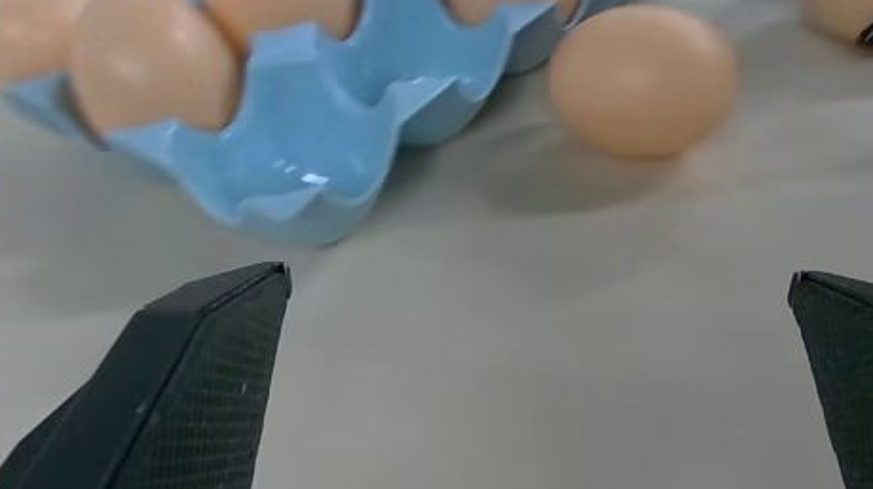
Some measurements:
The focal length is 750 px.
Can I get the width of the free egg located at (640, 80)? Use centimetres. Best guess: 4.8 cm.
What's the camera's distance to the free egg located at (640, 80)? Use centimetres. It's 18.6 cm away.
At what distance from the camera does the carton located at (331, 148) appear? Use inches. I'd estimate 7.6 in.
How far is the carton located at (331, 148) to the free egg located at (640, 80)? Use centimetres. It comes to 8.0 cm.
